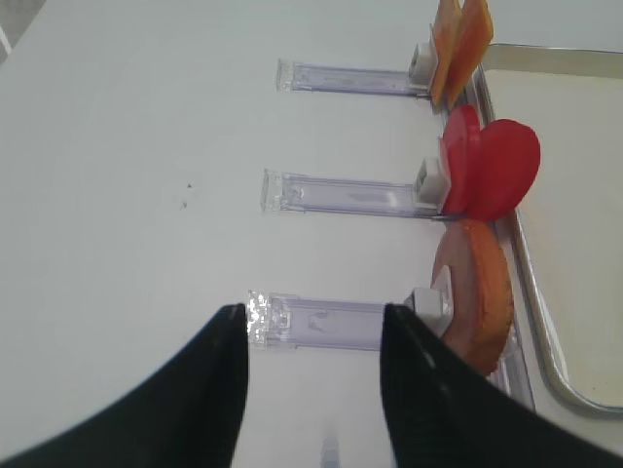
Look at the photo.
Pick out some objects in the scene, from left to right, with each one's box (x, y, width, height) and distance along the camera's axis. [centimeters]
1. clear plastic rail: [247, 266, 207, 85]; 33.3 cm
2. clear plastic rail: [261, 170, 189, 49]; 40.0 cm
3. clear plastic rail: [276, 59, 152, 39]; 48.9 cm
4. orange rectangular block: [430, 0, 31, 105]; 43.7 cm
5. brown round disc: [432, 219, 82, 156]; 24.5 cm
6. red heart-shaped object: [440, 105, 41, 109]; 34.7 cm
7. orange rectangular block: [445, 0, 49, 107]; 40.9 cm
8. red heart-shaped object: [464, 119, 76, 102]; 33.4 cm
9. beige tray: [467, 45, 156, 367]; 38.8 cm

